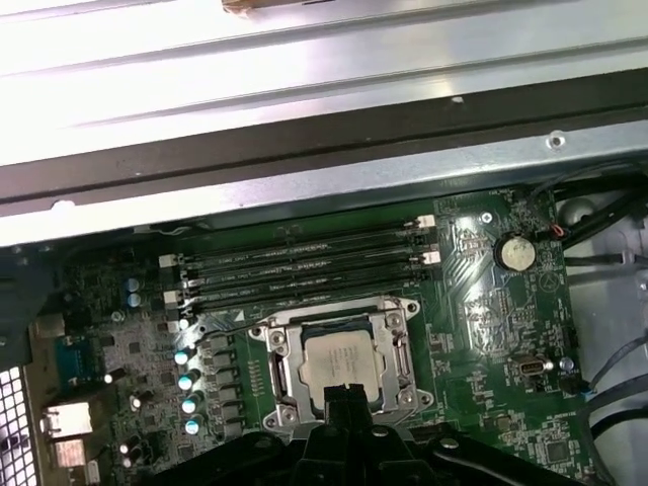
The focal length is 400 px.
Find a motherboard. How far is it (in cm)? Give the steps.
Pixel: (430, 303)
Edges: (60, 381), (574, 330)
Size in the image = sqrt((574 - 60)**2 + (381 - 330)**2) = 517 px
Physical size ~ 30.3 cm
Depth = focal length * physical size / size in the image = 400 * 30.3 / 517 = 23.4 cm
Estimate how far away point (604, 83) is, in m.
0.090
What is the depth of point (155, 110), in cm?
26.7
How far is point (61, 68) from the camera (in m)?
0.265
